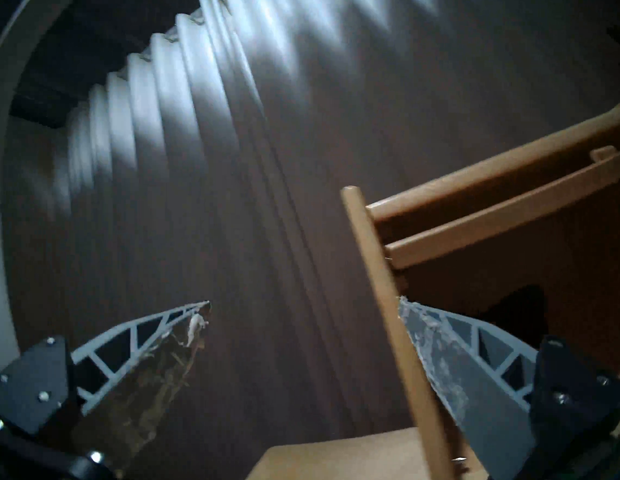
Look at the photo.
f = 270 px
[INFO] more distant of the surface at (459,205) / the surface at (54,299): the surface at (54,299)
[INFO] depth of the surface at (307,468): 16.9 inches
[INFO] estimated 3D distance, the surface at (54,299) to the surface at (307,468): 88.7 inches
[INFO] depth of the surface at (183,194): 51.4 inches
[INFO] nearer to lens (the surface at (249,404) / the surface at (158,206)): the surface at (249,404)
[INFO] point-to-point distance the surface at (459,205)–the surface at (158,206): 58.0 inches
